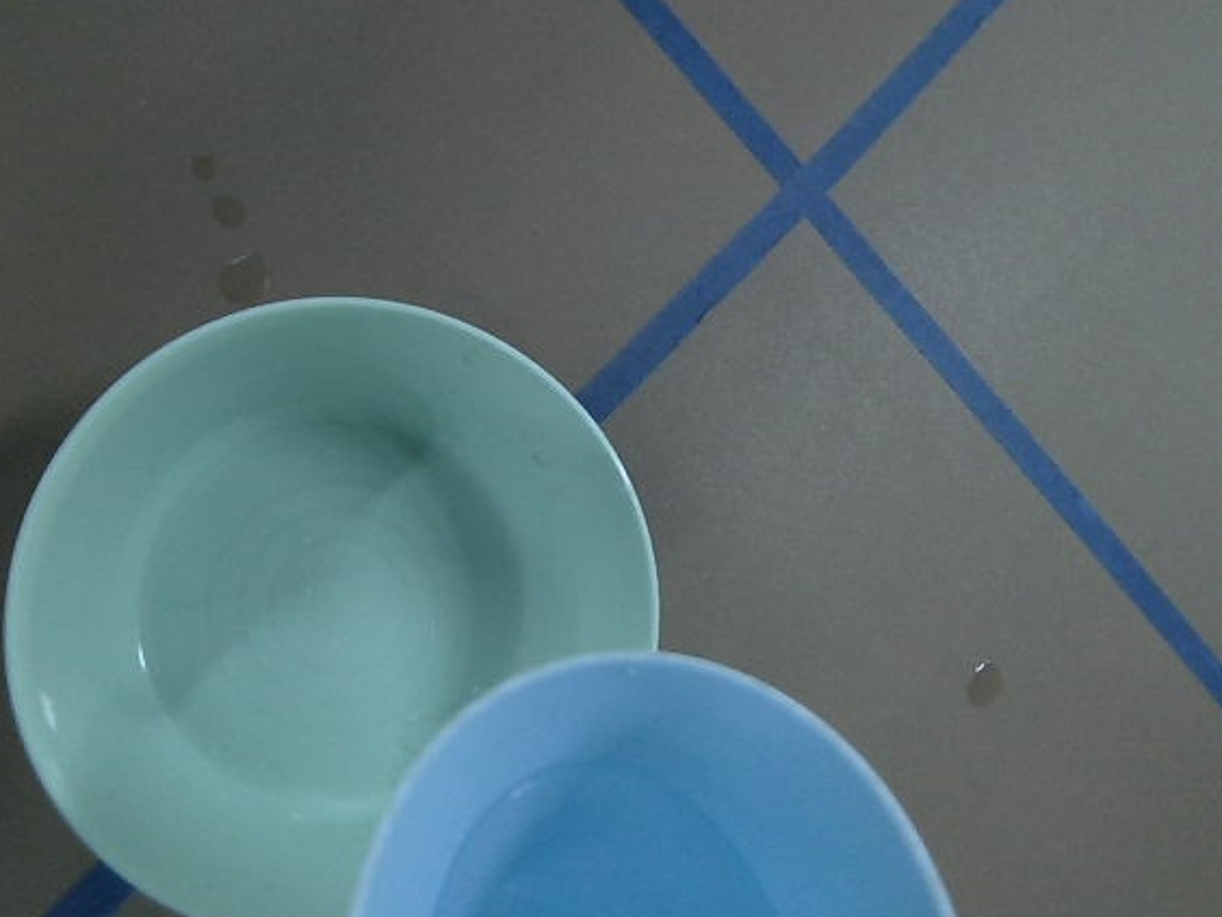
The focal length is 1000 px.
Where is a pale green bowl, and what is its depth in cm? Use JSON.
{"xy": [339, 514], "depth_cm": 22.5}
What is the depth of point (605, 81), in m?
0.259
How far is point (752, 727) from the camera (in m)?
0.151
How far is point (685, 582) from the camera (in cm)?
25.3
